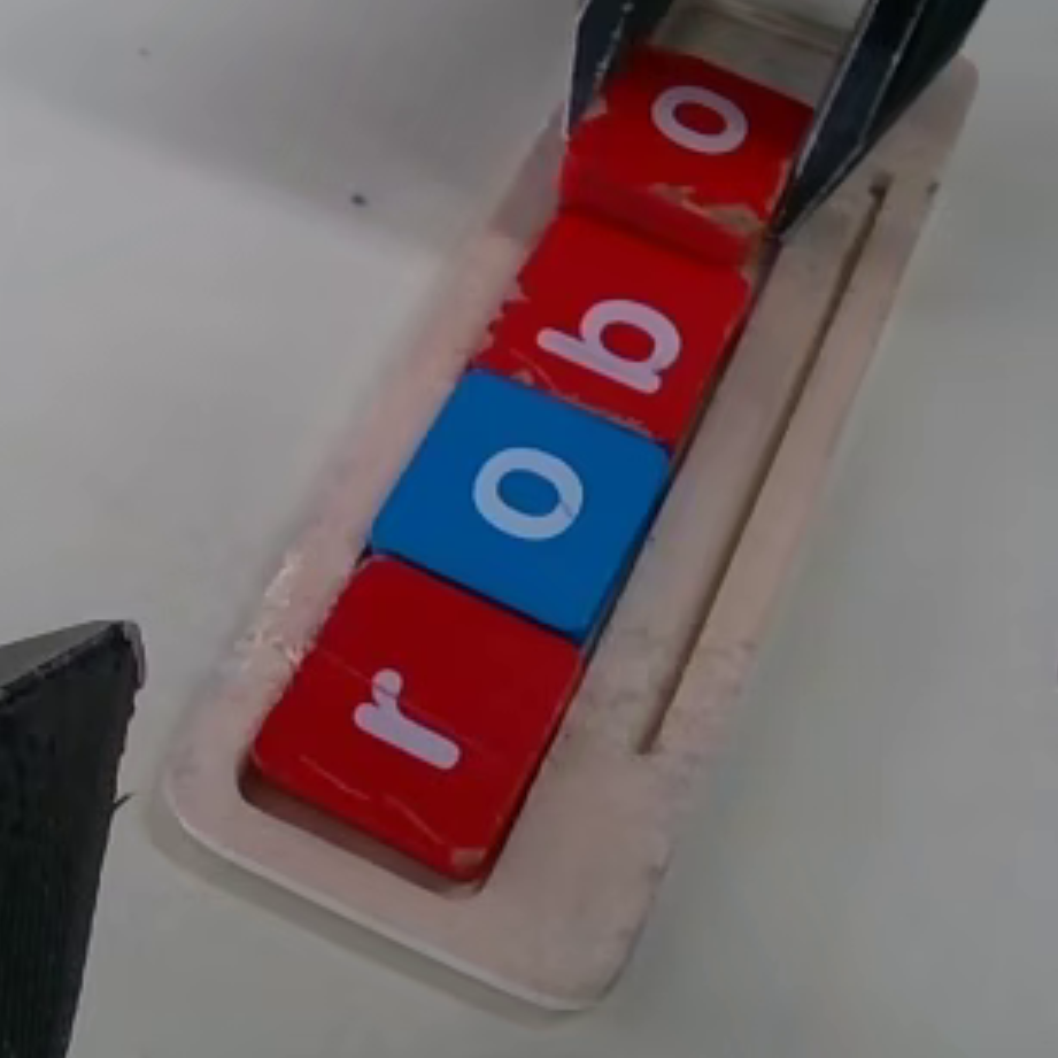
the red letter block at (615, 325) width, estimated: 3 cm.
